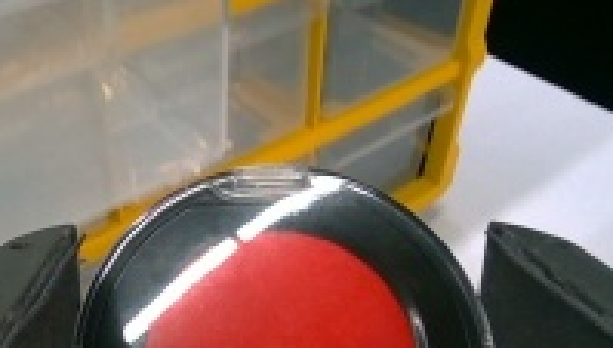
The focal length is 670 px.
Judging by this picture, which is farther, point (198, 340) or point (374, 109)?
point (374, 109)

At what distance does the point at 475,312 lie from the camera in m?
0.086

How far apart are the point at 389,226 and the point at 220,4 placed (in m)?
0.093

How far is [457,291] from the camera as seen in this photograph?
3.43 inches

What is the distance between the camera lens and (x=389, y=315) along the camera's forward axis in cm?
8.5

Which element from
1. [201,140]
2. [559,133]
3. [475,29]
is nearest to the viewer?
[201,140]

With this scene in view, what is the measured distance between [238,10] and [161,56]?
0.442 ft

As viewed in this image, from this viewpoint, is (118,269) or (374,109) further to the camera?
(374,109)

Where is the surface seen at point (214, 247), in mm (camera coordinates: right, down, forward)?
(-12, 10, 86)

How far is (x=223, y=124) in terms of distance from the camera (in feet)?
0.629

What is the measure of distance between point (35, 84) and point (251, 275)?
8.7 cm

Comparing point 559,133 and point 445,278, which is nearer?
point 445,278

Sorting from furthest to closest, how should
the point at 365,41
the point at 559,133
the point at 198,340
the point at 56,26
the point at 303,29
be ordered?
the point at 559,133, the point at 365,41, the point at 303,29, the point at 56,26, the point at 198,340

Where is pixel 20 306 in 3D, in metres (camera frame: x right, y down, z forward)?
(-0.032, 0.015, 0.071)

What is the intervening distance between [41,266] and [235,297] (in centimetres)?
2.5

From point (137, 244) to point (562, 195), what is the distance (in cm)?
49.2

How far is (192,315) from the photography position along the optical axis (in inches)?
3.22

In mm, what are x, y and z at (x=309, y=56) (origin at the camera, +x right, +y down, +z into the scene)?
(0, -57, 341)

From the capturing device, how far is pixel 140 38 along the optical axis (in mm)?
155

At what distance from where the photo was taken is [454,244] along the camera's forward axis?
0.479 meters

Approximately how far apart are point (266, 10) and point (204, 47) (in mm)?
139

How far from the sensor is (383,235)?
90 millimetres

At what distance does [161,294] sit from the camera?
3.24 inches
